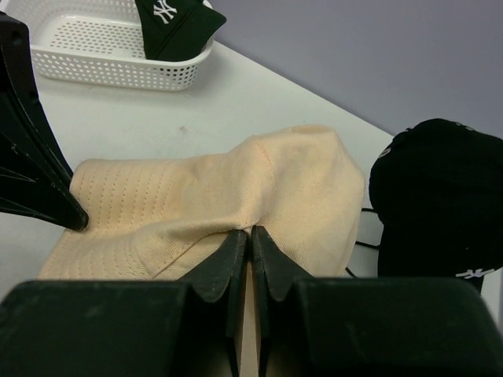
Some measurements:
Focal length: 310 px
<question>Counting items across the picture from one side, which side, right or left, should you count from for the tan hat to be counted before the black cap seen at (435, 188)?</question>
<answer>left</answer>
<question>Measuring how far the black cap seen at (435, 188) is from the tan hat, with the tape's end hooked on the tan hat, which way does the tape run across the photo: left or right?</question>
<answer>right</answer>
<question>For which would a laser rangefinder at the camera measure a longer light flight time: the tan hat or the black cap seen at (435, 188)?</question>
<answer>the black cap</answer>
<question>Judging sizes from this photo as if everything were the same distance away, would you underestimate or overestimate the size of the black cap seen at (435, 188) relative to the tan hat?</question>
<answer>underestimate</answer>
